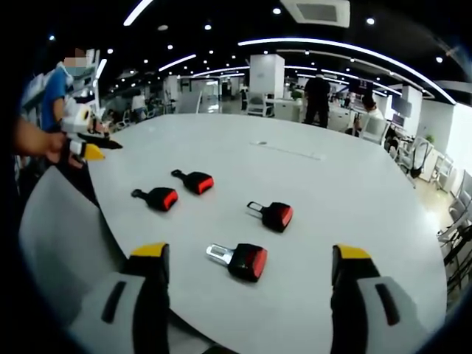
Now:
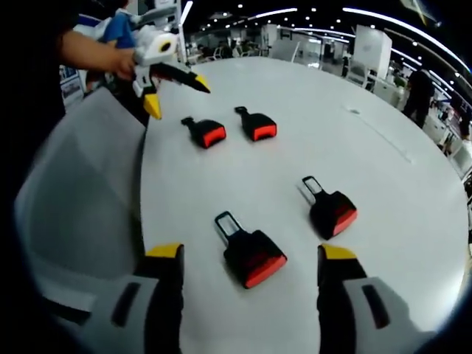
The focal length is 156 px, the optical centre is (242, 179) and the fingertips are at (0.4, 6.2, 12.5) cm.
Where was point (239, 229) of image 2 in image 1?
[227, 249]
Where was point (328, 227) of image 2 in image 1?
[279, 224]
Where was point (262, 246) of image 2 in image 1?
[246, 251]
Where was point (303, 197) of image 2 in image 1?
[252, 216]
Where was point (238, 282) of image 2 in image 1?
[246, 280]
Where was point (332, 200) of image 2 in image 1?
[272, 208]
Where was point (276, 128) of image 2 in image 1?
[212, 179]
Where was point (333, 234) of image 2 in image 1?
[284, 226]
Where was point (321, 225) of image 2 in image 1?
[273, 225]
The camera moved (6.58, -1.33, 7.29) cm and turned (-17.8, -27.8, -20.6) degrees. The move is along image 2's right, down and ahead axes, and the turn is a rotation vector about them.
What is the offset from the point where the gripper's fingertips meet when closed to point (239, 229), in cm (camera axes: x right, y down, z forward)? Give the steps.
In image 1: (227, 249)
Lens distortion: too large to triangulate
Estimated depth: about 17.1 cm
Right of the camera: about -0.4 cm
Down from the camera: about 5.7 cm
From the fingertips = (right, down, depth) - fingertips = (-0.4, 5.7, 17.1) - (0.4, 6.2, 12.5) = (-0.8, -0.5, 4.6) cm
Is that point where the fingertips would close? no
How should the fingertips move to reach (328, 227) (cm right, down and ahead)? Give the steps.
In image 1: (279, 224)
Lens distortion: too large to triangulate
Estimated depth: about 15.2 cm
Right of the camera: about 9.7 cm
Down from the camera: about 5.4 cm
From the fingertips = (right, down, depth) - fingertips = (9.7, 5.4, 15.2) - (0.4, 6.2, 12.5) = (9.3, -0.8, 2.7) cm
Is that point where the fingertips would close? no
